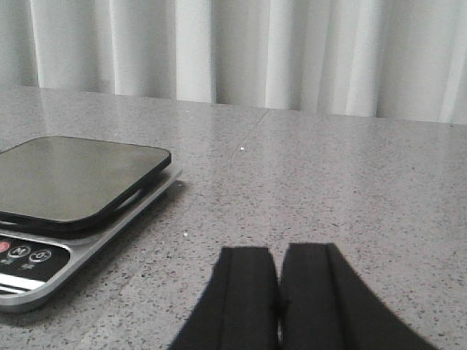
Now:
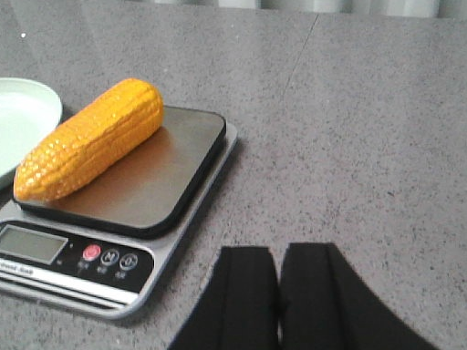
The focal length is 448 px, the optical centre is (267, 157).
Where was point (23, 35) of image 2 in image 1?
out of view
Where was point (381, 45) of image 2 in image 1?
[326, 130]
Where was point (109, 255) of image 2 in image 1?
[19, 250]
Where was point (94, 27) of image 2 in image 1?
[49, 105]
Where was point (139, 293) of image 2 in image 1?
[46, 281]
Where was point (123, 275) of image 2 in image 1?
[31, 266]
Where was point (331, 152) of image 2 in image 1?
[276, 194]
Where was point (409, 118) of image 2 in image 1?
[353, 175]
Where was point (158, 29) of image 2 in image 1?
[114, 109]
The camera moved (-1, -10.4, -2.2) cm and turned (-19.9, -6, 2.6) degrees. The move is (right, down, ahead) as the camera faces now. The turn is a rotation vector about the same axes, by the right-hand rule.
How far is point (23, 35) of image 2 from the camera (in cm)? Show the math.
In image 1: out of view, so can't triangulate
Estimated depth ≈ 65.0 cm
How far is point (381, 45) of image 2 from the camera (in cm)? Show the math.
In image 1: (326, 130)
Lens distortion: small
Without the rotation = (326, 130) rotated by (19.9, 6, -2.6) degrees = (377, -43)
Parallax in y = -43 - 45 = -88 px
Pixels from centre = -43 - 157 = -200 px
Depth = (focal length * move down - pixels from centre * move ahead) / parallax = (448 * (-10.4) - (-200) * (-2.2)) / (-88) = (-4659.2 - 440) / (-88) = -5099.2 / (-88) = 57.9 cm
